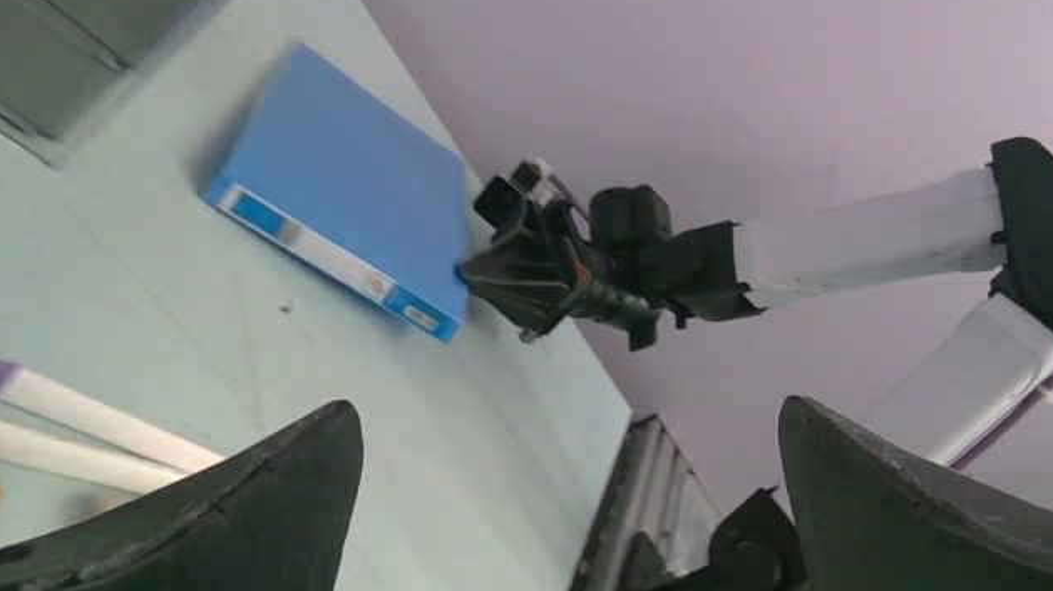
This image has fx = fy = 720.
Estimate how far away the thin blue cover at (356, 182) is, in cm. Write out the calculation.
Real size ≈ 16.5 cm
Endpoints: (250, 119), (468, 250)
Apparent size = √((468 − 250)² + (250 − 119)²) = 254 px
Depth = focal length × real size ÷ apparent size = 720 × 16.5 ÷ 254 = 46.8 cm
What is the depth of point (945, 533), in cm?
8.3
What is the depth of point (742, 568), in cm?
46.2
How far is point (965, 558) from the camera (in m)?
0.08
